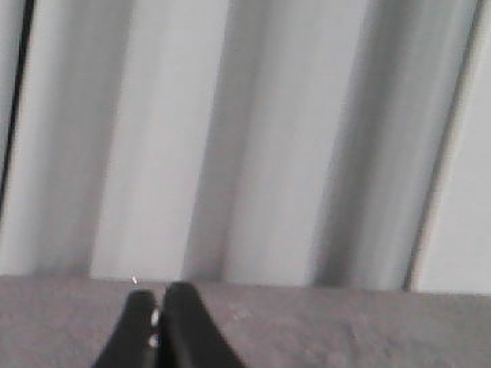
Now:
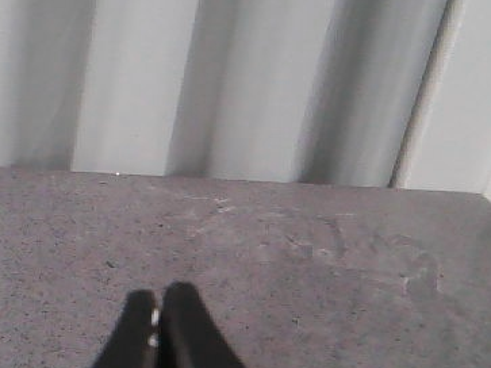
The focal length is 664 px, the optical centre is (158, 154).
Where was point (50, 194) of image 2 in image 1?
[68, 301]
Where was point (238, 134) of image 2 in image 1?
[250, 239]
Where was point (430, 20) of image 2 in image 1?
[429, 128]
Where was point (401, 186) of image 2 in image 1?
[415, 288]
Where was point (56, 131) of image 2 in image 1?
[74, 240]
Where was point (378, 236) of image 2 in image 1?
[392, 340]
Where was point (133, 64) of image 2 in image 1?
[147, 174]
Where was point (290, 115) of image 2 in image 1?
[299, 220]
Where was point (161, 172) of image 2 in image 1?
[176, 277]
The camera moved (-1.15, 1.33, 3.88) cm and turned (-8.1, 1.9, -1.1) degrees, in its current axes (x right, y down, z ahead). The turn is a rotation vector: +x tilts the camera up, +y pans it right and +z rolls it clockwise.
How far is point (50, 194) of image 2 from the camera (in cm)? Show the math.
In image 1: (68, 301)
Lens distortion: small
Corrected for the turn = (68, 301) rotated by (8.1, -1.9, 1.1) degrees = (46, 203)
Disparity in y = 203 - 194 = 9 px, too small to triangulate
Estimated depth ≈ 74.7 cm
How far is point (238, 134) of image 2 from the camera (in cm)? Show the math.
In image 1: (250, 239)
Lens distortion: small
Corrected for the turn = (250, 239) rotated by (8.1, -1.9, 1.1) degrees = (226, 146)
Disparity in x = 226 - 238 = -12 px
Pixels from centre = 226 - 158 = 68 px
Depth = (focal length * move right - pixels from centre * move ahead) / disparity = (664 * (-1.15) - 68 * 3.88) / (-12) = (-763.6 - 263.84) / (-12) = -1027.44 / (-12) = 85.6 cm
